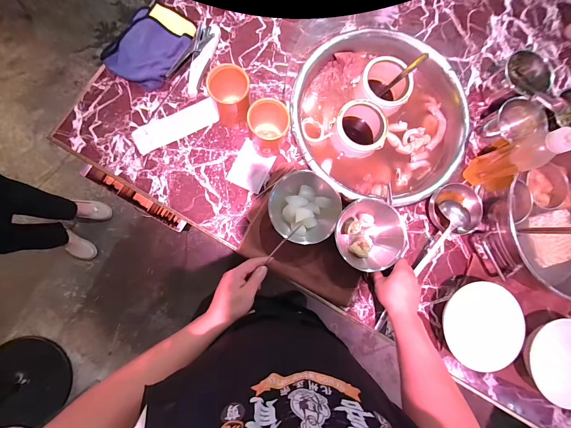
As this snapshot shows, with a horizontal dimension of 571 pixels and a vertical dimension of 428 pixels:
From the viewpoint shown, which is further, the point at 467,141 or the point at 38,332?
the point at 38,332

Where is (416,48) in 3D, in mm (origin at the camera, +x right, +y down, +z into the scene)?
(326, -414, 668)

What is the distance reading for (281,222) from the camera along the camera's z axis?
0.569m

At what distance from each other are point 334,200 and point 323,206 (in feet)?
0.089

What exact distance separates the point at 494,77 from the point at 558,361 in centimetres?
69.2

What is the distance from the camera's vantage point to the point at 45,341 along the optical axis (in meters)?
1.230

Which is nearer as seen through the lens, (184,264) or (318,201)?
(318,201)

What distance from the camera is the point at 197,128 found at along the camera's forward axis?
1.986ft

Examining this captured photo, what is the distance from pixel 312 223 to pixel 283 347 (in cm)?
25.7

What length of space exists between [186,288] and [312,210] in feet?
3.226

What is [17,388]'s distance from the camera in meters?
1.174

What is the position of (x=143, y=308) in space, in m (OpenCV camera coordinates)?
(-0.680, 0.454, 1.284)

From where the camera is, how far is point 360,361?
1.373 m

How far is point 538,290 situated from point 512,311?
0.121 m

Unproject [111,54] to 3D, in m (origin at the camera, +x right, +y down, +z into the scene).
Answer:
(-0.385, -0.352, 0.593)

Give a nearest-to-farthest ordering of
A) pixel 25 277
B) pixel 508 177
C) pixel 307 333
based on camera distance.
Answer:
pixel 307 333, pixel 508 177, pixel 25 277

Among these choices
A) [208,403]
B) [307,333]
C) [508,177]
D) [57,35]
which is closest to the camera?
[208,403]

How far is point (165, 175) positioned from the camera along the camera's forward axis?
1.935 ft

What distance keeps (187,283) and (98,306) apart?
1.379 feet

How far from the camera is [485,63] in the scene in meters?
0.703

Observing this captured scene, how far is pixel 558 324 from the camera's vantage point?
22.53 inches

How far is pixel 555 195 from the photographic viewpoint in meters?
0.701

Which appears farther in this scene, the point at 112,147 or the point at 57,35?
the point at 57,35
